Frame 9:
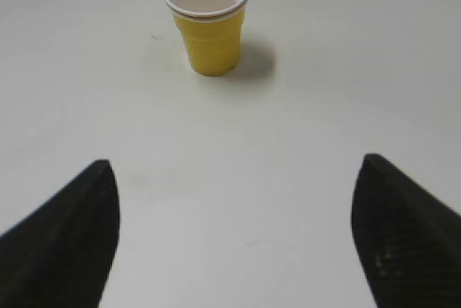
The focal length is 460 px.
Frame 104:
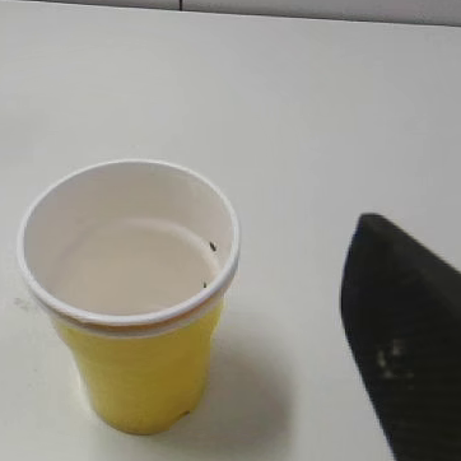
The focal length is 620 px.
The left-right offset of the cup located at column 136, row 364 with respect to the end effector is 8 mm to the left.
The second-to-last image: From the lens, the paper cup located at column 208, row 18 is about 350 mm away.
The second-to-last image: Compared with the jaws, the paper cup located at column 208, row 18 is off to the left.
